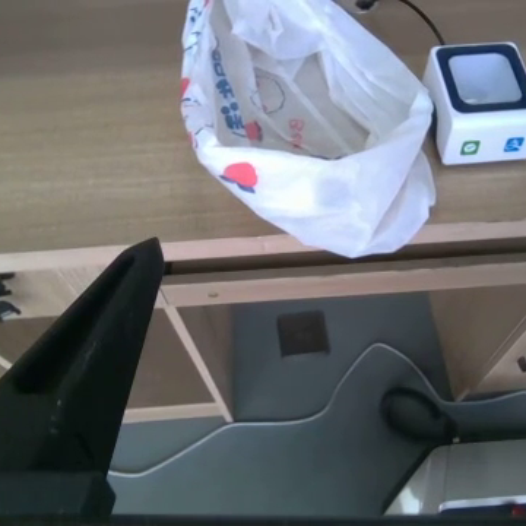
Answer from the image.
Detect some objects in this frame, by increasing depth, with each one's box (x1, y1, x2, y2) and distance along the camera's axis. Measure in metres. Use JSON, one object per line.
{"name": "white plastic bag", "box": [181, 0, 435, 257], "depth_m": 0.541}
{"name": "black object", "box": [380, 387, 457, 446], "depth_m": 1.061}
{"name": "black object", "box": [276, 311, 330, 357], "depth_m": 1.165}

